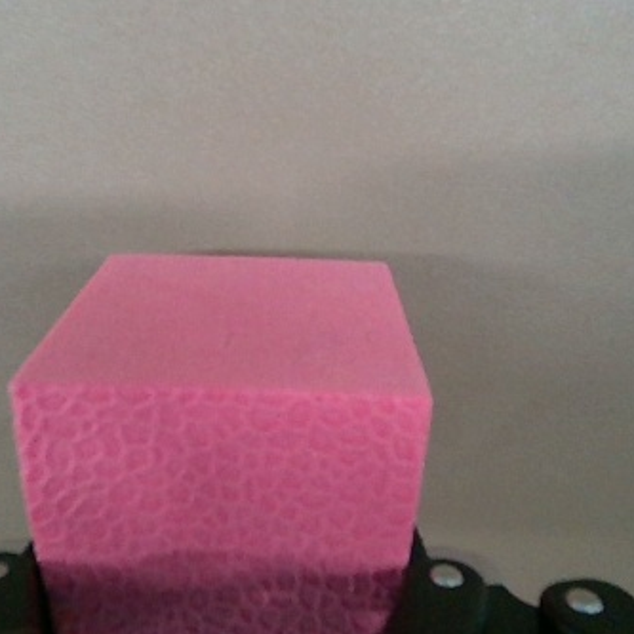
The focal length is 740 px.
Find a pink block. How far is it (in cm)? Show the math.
Position in the image: (223, 414)
Edge pixels: (23, 476), (419, 476)
Size in the image = 419 - 23 = 396 px
Real size ≈ 5.8 cm
Distance from the camera = focal length * real size / size in the image = 740 * 5.8 / 396 = 10.8 cm
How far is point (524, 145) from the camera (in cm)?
17.5
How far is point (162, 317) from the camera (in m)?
0.127
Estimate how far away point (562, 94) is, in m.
0.173
